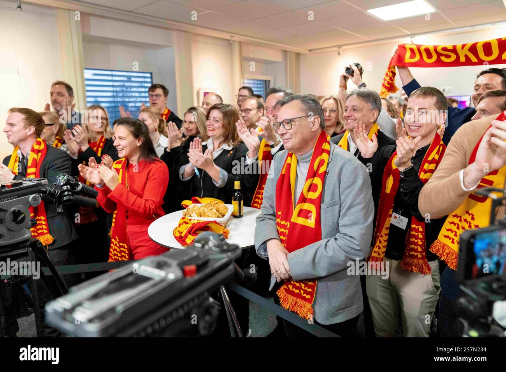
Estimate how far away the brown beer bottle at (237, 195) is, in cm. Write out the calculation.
Opposite edges: (237, 178), (237, 217)
Real span ~ 28.4 cm
Span in the image = 217 - 178 = 39 px
Focal length ~ 340 px
Depth = focal length * real span / span in the image = 340 * 28.4 / 39 = 247.6 cm
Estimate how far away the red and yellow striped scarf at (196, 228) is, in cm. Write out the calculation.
Opposite edges: (173, 229), (228, 237)
Real span ~ 31.8 cm
Span in the image = sqrt((228 - 173)**2 + (237 - 229)**2) = 56 px
Depth = focal length * real span / span in the image = 340 * 31.8 / 56 = 193.1 cm
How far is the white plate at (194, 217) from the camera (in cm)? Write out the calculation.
Opposite edges: (182, 211), (231, 216)
Real span ~ 29.5 cm
Span in the image = sqrt((231 - 182)**2 + (216 - 211)**2) = 49 px
Depth = focal length * real span / span in the image = 340 * 29.5 / 49 = 204.7 cm
